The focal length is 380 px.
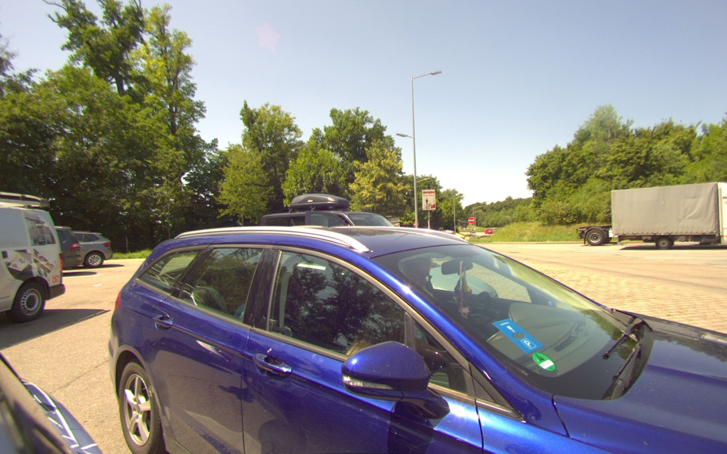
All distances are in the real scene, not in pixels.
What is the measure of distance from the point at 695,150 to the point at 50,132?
54.3m

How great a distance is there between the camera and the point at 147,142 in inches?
1124

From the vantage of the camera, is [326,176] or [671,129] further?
[671,129]

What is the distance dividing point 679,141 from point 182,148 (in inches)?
1926

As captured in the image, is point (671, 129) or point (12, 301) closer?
point (12, 301)

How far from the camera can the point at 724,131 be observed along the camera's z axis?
113 ft

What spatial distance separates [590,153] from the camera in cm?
4714

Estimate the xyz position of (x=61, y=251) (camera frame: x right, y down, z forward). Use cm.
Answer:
(-565, 47, 720)

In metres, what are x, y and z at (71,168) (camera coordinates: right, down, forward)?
(-18.03, -3.48, 23.81)

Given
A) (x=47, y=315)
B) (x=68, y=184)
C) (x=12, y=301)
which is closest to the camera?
(x=12, y=301)

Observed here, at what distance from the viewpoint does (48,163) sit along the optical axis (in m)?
22.8

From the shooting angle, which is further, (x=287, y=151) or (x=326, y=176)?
(x=287, y=151)

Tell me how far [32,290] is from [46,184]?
23.3 metres

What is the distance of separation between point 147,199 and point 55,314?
2463 centimetres

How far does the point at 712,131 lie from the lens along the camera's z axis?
118 ft

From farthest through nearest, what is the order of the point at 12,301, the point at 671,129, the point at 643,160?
the point at 671,129, the point at 643,160, the point at 12,301

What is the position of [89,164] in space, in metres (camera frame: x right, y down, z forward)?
(-18.66, -4.12, 26.29)

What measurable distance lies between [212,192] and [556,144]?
136 feet

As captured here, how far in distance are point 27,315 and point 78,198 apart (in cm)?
2119

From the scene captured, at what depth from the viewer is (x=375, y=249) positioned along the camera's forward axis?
8.17 feet

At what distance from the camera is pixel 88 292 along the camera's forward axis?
9520 mm

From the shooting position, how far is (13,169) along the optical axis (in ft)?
69.6

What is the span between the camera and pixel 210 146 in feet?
140
